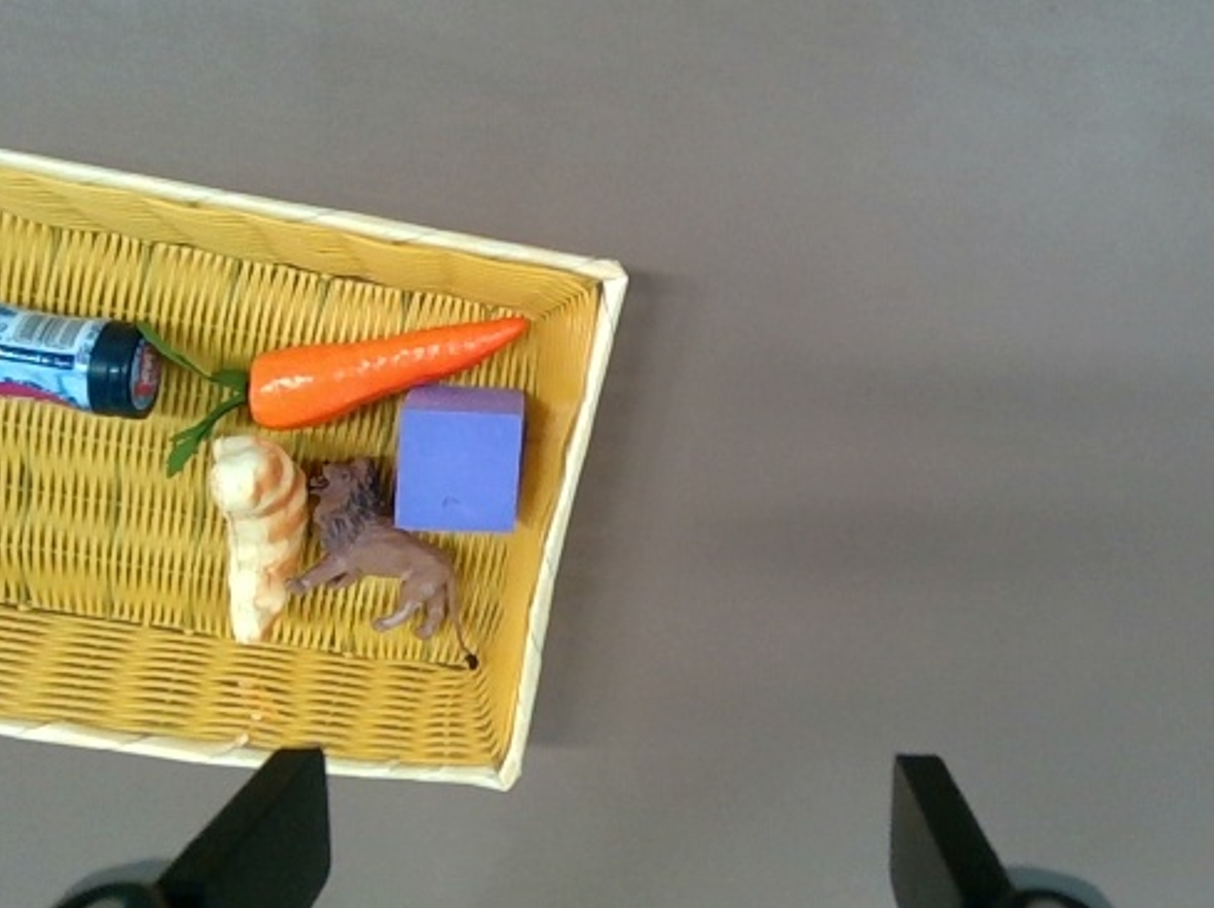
- From which side should air be blown at the carrot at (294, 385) to move it toward the photo's middle, left or right?
[A] right
[B] left
- [B]
- If the left and right halves of the photo were swapped, would the carrot end up in the right half?
[A] no
[B] yes
- [B]
